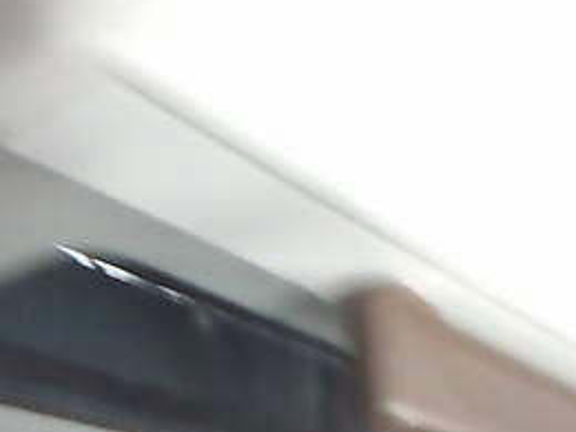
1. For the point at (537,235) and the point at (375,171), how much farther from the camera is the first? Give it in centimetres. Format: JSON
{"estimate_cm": 4.5}
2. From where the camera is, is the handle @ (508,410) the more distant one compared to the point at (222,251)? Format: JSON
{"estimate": true}
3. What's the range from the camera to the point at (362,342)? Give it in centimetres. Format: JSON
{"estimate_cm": 18.2}
